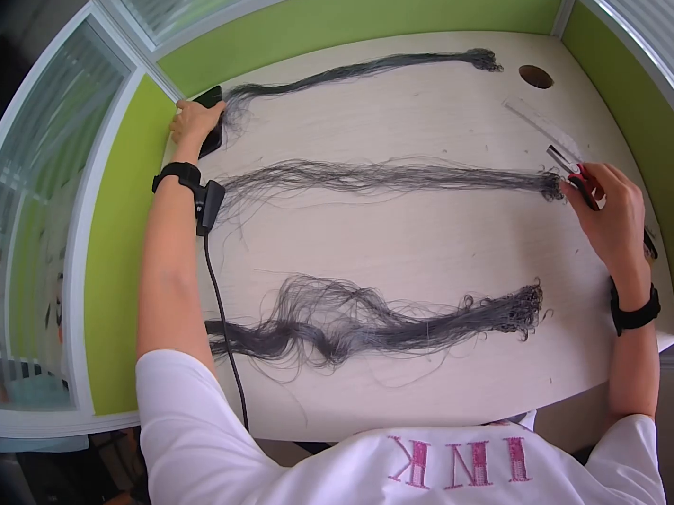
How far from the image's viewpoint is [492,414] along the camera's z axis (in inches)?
9.64

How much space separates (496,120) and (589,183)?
16.3 cm

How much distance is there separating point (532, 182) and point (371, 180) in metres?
0.203

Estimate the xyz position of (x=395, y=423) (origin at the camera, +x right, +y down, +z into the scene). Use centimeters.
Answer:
(5.6, 18.5, 27.1)

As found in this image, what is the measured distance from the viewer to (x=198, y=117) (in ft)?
1.189

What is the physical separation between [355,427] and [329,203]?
0.263m

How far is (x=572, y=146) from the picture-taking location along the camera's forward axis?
0.284 metres

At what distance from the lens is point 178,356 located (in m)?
0.195

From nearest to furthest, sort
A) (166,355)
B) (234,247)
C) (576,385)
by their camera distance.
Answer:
(166,355) < (576,385) < (234,247)

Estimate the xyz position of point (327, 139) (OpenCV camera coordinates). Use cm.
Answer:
(-1.7, -15.0, 37.1)

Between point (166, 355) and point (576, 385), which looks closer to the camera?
point (166, 355)

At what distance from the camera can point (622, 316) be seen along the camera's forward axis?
17.8 cm

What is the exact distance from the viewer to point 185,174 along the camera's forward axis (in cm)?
30.3

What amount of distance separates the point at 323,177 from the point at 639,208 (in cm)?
35.9

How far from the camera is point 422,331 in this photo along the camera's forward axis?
0.286 metres

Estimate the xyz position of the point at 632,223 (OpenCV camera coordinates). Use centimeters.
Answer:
(25.8, -2.5, 15.6)

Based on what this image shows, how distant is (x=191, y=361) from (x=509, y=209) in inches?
14.07

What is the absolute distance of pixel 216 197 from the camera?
357 mm

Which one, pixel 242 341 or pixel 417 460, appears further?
pixel 242 341

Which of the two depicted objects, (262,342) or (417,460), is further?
(262,342)

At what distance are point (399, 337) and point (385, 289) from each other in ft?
0.177

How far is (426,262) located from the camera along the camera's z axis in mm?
305

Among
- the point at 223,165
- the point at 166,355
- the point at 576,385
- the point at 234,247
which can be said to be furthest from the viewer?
the point at 223,165
